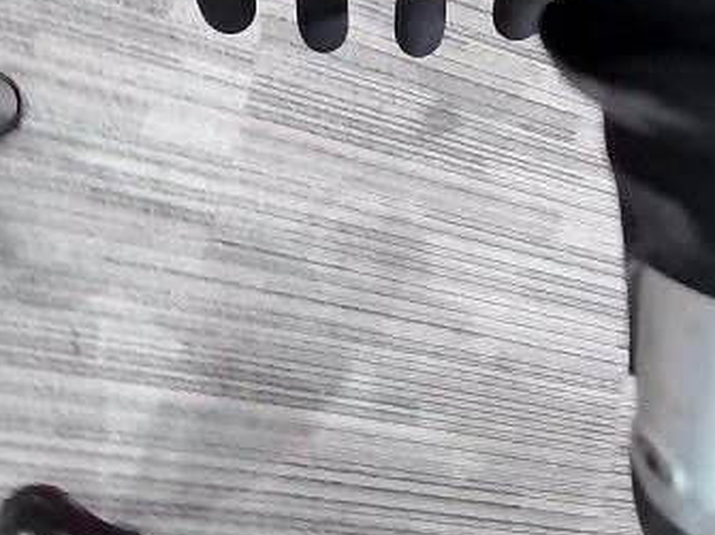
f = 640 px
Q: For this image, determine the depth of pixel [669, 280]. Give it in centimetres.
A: Approximately 7.6 cm
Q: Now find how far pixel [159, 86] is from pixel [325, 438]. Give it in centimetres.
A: Approximately 34.5 cm
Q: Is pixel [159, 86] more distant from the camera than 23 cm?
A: Yes
